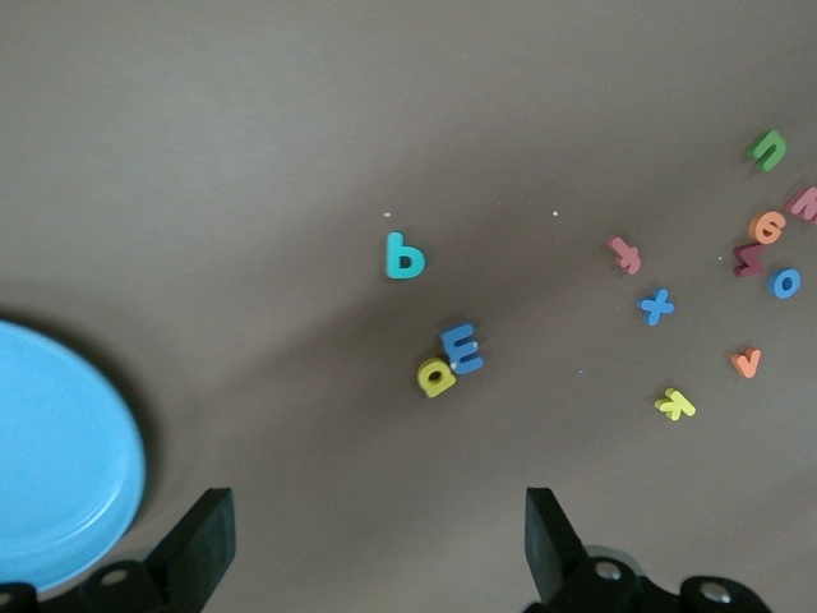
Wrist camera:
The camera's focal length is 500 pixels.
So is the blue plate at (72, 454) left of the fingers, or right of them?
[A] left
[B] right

A

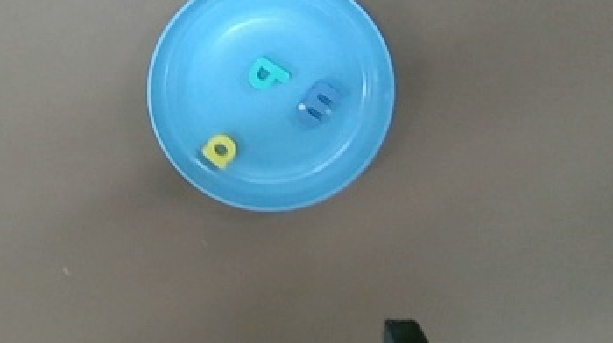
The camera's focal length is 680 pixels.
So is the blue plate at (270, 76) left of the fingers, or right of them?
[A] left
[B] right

B

